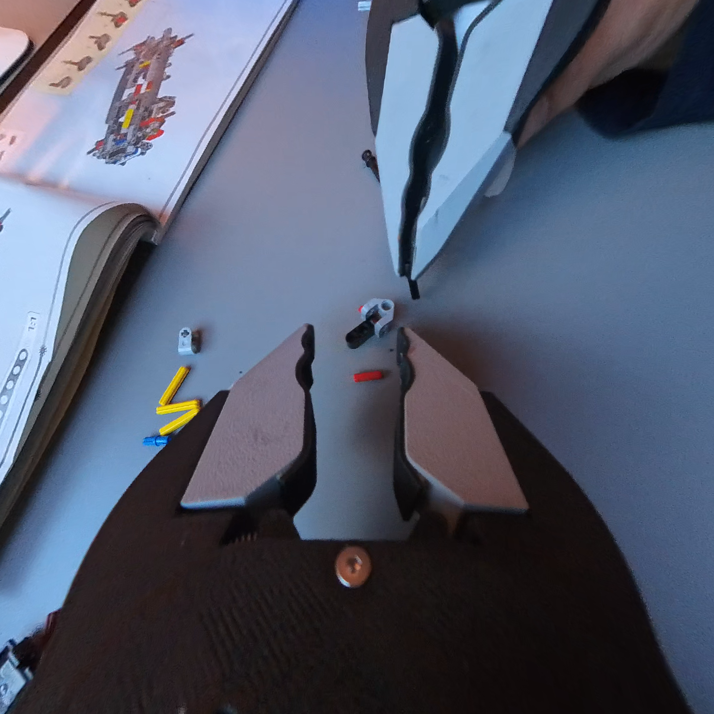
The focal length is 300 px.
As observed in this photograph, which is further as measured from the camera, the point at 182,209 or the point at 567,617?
the point at 182,209

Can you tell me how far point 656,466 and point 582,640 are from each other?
0.473ft

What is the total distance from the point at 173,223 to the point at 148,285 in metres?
0.049

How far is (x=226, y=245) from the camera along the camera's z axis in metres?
0.199

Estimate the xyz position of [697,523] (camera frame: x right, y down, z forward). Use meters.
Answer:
(0.148, 0.072, 0.131)

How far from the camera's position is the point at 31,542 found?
156mm

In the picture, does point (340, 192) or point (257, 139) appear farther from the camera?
point (257, 139)

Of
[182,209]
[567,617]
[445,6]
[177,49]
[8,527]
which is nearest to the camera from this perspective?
[567,617]

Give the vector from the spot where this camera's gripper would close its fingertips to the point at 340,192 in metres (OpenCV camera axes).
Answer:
(-0.011, -0.096, 0.050)

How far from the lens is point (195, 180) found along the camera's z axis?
21.9 cm

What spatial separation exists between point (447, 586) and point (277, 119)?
0.294 metres

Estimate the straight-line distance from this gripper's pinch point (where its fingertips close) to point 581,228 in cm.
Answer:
14.8

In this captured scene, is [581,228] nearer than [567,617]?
No

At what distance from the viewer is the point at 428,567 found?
0.162ft

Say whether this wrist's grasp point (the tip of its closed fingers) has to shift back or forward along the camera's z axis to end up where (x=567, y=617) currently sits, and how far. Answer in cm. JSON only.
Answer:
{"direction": "back", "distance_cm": 10.8}

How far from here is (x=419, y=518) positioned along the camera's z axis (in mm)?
60

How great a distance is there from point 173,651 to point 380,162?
0.170m

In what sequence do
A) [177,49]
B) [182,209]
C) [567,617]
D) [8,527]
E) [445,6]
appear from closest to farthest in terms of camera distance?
[567,617]
[445,6]
[8,527]
[182,209]
[177,49]

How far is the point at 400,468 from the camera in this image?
0.248 feet

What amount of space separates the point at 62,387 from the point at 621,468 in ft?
0.961

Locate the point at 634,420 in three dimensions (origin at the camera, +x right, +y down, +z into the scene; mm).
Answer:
(134, 31, 145)

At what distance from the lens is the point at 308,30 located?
0.838 ft

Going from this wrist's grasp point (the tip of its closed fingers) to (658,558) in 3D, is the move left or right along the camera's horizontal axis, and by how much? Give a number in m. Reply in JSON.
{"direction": "right", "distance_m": 0.130}

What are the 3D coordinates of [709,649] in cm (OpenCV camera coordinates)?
(13.9, 11.6, 11.8)

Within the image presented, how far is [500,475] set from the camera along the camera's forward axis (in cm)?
6.8

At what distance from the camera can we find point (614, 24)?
0.406 feet
